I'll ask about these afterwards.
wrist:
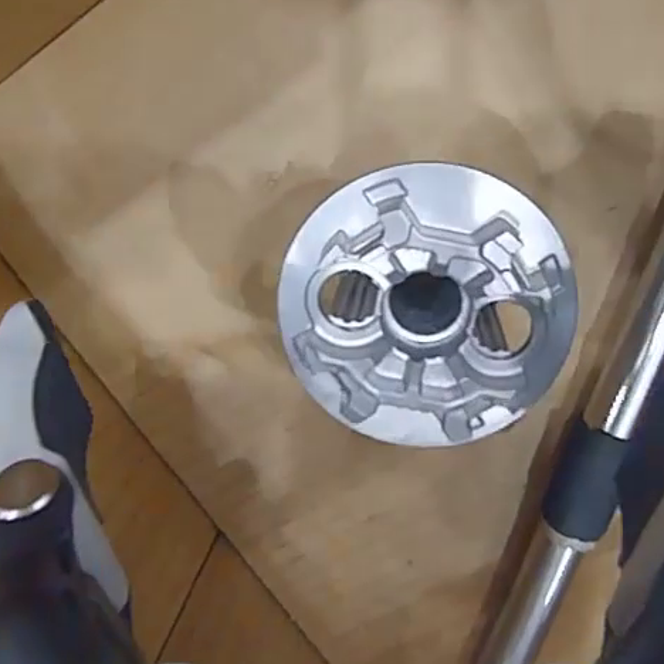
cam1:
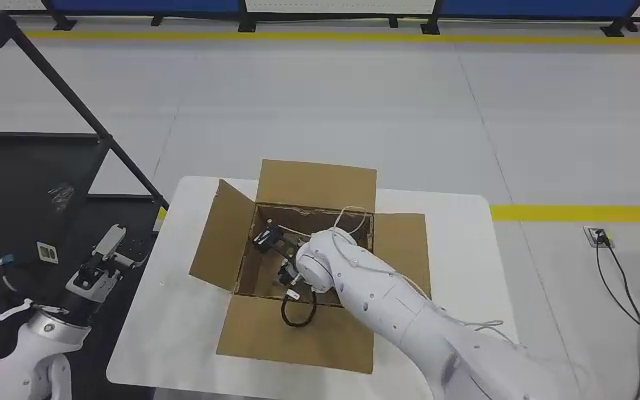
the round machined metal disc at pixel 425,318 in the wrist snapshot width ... 59 mm
